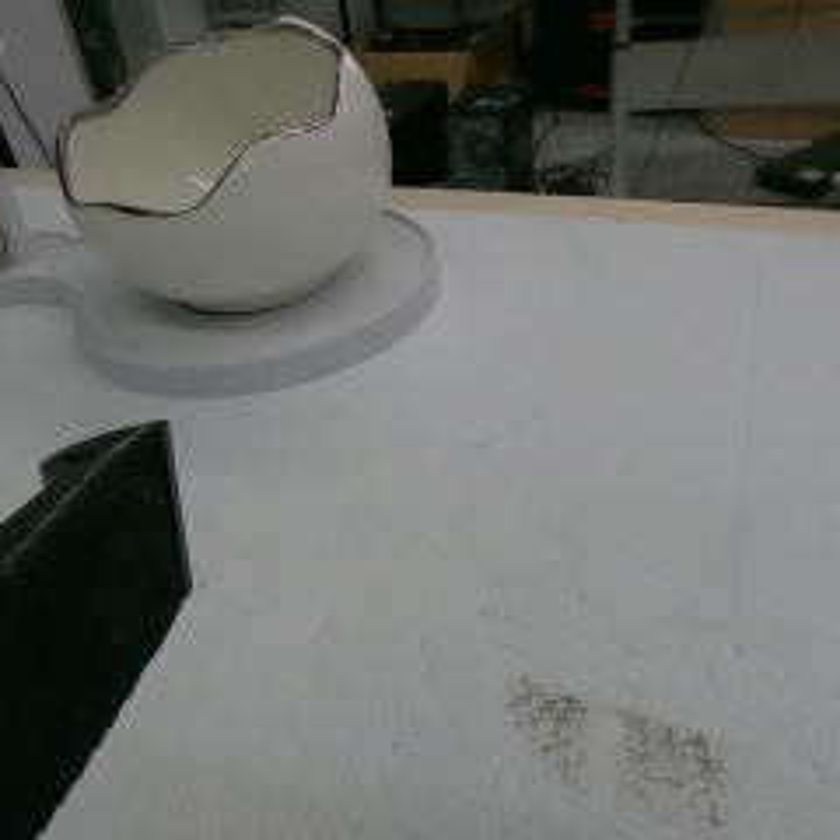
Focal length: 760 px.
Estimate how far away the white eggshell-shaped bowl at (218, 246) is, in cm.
29.4
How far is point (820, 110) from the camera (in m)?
2.264
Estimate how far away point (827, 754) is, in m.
0.168
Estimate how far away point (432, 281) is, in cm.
34.6
